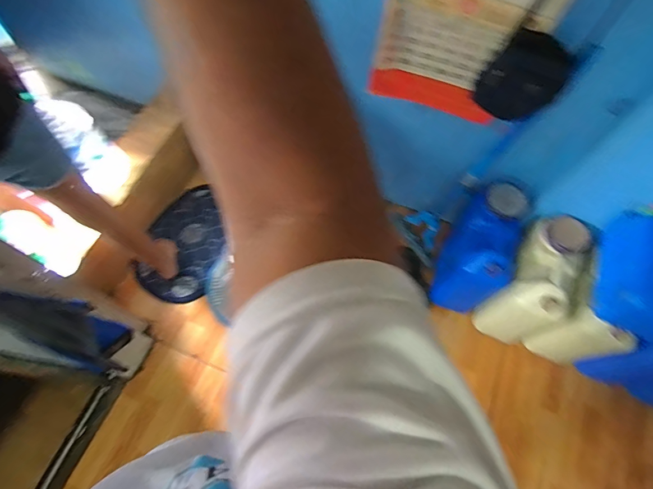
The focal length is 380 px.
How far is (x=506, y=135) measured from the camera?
1071mm

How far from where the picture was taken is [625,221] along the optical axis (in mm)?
1029

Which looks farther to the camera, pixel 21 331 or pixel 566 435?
pixel 566 435

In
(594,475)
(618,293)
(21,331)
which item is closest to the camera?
(21,331)

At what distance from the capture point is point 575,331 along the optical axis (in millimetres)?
1127

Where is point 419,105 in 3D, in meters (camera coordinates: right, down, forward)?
(0.274, -0.407, 1.121)

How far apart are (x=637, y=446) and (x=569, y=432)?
21.0 cm

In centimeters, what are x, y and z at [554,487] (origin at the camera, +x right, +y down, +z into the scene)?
(70.7, 75.4, 118.4)

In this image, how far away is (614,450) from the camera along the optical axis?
3.928ft

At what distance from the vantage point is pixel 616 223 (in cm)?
104.6

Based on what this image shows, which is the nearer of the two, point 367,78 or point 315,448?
point 315,448

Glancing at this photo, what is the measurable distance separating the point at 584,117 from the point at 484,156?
270 mm

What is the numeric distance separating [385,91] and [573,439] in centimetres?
123.4

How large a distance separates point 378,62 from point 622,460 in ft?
4.600

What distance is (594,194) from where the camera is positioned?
106.1 centimetres

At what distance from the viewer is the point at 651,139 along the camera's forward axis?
0.884m

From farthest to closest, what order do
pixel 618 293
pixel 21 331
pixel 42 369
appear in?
pixel 618 293, pixel 42 369, pixel 21 331

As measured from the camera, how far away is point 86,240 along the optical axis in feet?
4.277

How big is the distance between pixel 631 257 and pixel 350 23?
0.977 metres

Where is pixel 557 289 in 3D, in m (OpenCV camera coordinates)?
(0.630, 0.122, 1.041)

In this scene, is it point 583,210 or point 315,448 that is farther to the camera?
point 583,210

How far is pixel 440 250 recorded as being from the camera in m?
1.464

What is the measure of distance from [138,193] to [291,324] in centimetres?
137.0
